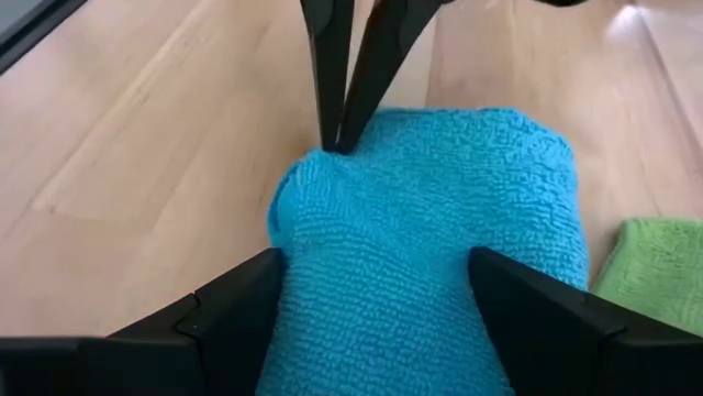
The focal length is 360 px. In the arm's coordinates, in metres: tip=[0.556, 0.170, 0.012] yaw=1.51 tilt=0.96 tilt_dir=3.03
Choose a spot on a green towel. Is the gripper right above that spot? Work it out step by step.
Green towel: at (650, 281)
Going straight down, the gripper lands at: (382, 261)
Error right in the image ≈ 0.089 m
Error up in the image ≈ -0.002 m
Image right, in the arm's axes = (cos(yaw), sin(yaw)) = (cos(1.51), sin(1.51)) = (0.061, 0.998)
Image up, in the arm's axes = (-sin(yaw), cos(yaw)) = (-0.998, 0.061)
Move = error right × image right + error up × image up = 0.089 × (0.061, 0.998) + (-0.002) × (-0.998, 0.061) = (0.007, 0.089) m
Target = tip + move = (0.556, 0.170) + (0.007, 0.089) = (0.563, 0.259) m
Length of the move = √(0.007² + 0.089²) = 0.089 m
Lined up (within 0.02 m)? 0.089 ≥ 0.02, so no
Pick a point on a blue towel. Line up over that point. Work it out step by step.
Blue towel: at (455, 180)
Going straight down, the gripper lands at: (382, 261)
Error right in the image ≈ 0.024 m
Error up in the image ≈ 0.027 m
Image right, in the arm's axes = (cos(yaw), sin(yaw)) = (cos(1.51), sin(1.51)) = (0.061, 0.998)
Image up, in the arm's axes = (-sin(yaw), cos(yaw)) = (-0.998, 0.061)
Move = error right × image right + error up × image up = 0.024 × (0.061, 0.998) + 0.027 × (-0.998, 0.061) = (-0.025, 0.026) m
Target = tip + move = (0.556, 0.170) + (-0.025, 0.026) = (0.531, 0.196) m
Length of the move = √((-0.025)² + 0.026²) = 0.036 m
Lined up to begin with (within 0.02 m)? 0.036 ≥ 0.02, so no
